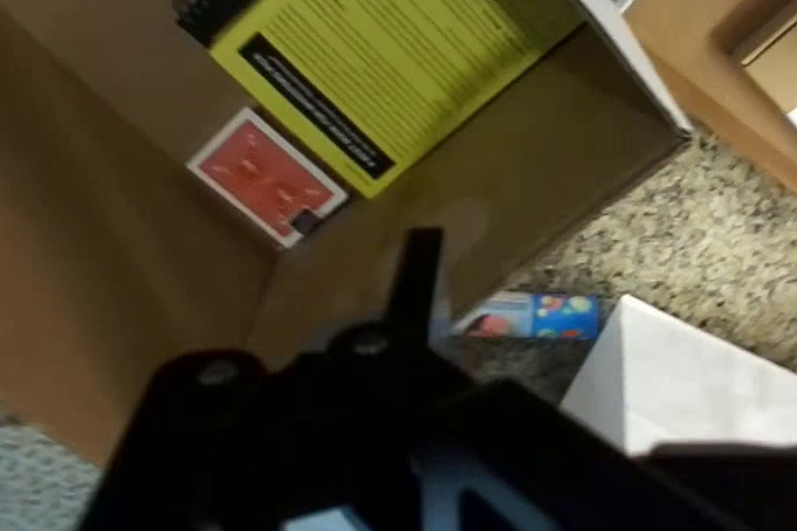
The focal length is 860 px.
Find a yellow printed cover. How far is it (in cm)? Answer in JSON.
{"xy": [404, 16], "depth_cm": 52.5}
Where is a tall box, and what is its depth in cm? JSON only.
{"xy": [5, 202], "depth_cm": 45.3}
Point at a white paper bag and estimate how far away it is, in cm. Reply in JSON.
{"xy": [732, 383], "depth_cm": 62.3}
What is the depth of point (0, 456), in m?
0.560
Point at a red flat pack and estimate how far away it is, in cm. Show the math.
Position in the image: (267, 174)
Endpoints: (215, 135), (318, 223)
Apparent size = √((318 - 215)² + (223 - 135)²) = 135 px
Real size ≈ 9.1 cm
Depth = focal length · real size / apparent size = 860 · 9.1 / 135 = 58.0 cm
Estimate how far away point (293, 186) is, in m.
0.589
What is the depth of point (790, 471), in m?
0.095
